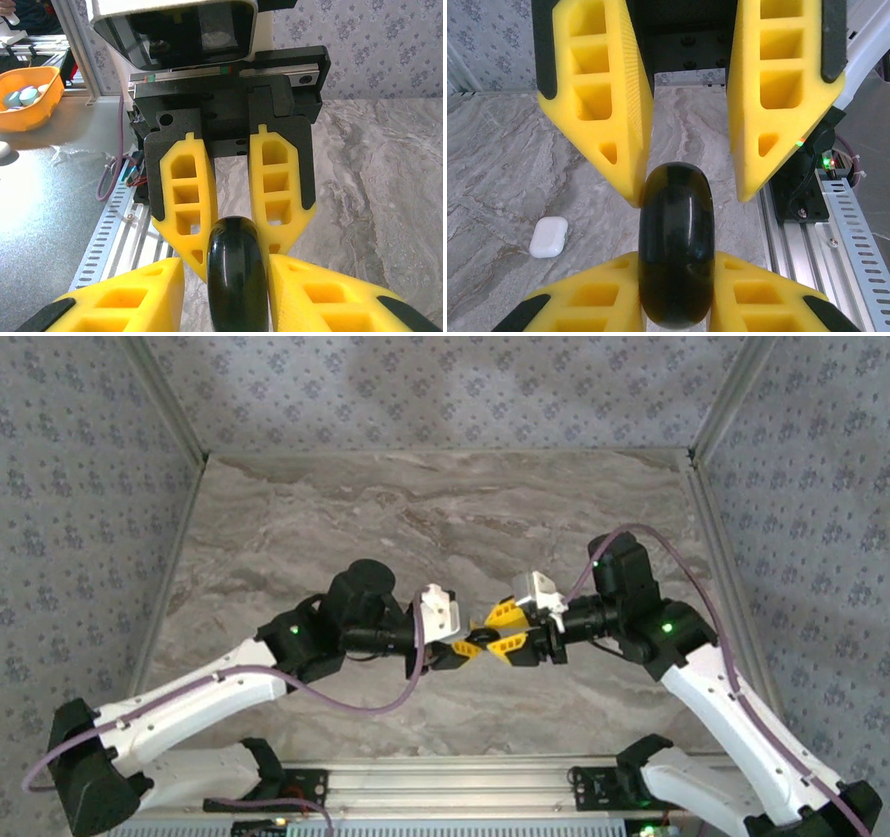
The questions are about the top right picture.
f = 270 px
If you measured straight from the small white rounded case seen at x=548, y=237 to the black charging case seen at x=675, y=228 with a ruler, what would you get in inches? around 14.0 in
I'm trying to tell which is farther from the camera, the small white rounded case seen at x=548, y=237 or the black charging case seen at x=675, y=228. the small white rounded case
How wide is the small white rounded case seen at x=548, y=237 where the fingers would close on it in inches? around 1.8 in
